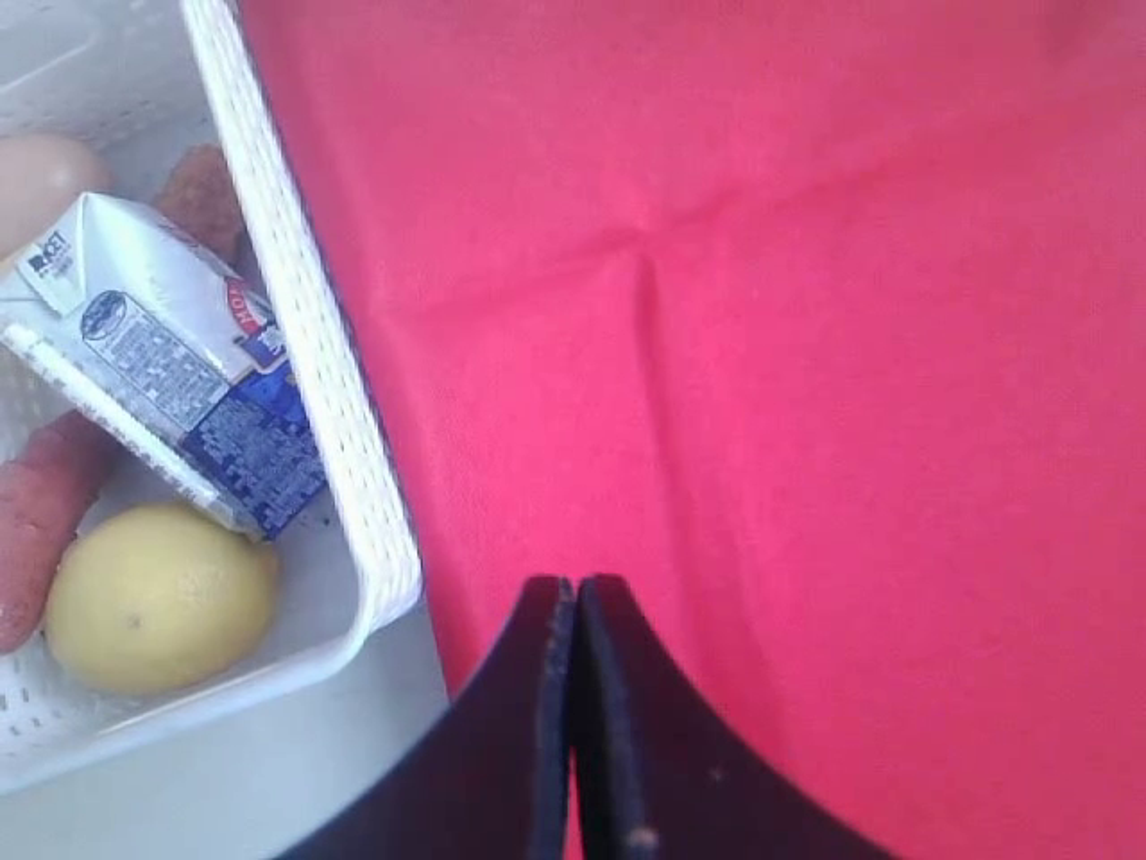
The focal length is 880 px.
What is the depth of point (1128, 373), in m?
0.250
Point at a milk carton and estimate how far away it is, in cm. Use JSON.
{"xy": [171, 366], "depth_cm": 24.7}
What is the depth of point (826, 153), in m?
0.275
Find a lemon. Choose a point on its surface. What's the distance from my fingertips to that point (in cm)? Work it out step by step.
Where the fingertips would meet: at (580, 643), depth ≈ 12.0 cm
Lemon: at (158, 597), depth ≈ 24.7 cm
Forward = object depth − fingertip depth = 24.7 − 12.0 = 12.7 cm
Right of the fingertips ≈ -11.6 cm
Down from the fingertips ≈ 2.2 cm
Distance = √(forward² + right² + down²) = √(12.7² + (-11.6)² + 2.2²) = 17.3 cm
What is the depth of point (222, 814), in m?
0.294
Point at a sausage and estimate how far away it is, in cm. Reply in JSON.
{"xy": [36, 520], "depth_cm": 26.6}
